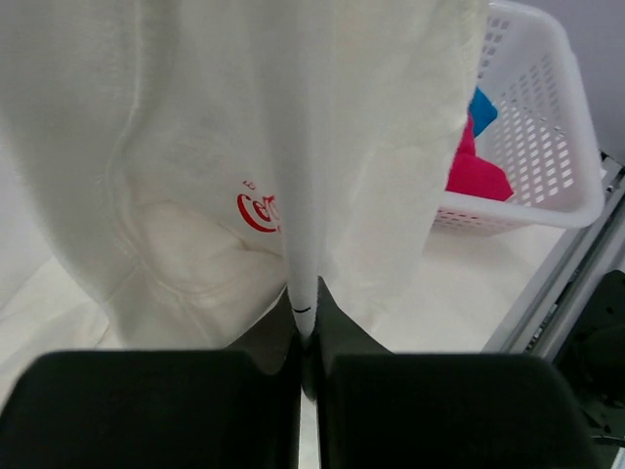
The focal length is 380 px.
How far is pixel column 541, row 45 from where the picture was taken?
Approximately 38.8 centimeters.

How far apart are pixel column 490, row 71 and pixel column 541, row 45 in real space, point to point?
Best guess: 5.8 centimeters.

Please compute the straight-line distance between pixel column 204, row 450 and pixel column 539, row 188.
Around 38.7 centimeters.

Find the depth of pixel column 206, row 272.
Roughly 27.4 centimeters from the viewpoint.

How much depth separates pixel column 204, row 450 from pixel column 539, row 188?
I'd say 31.6 centimeters.

What's the distance between pixel column 461, row 264 and pixel column 489, row 303?
Approximately 4.4 centimeters.

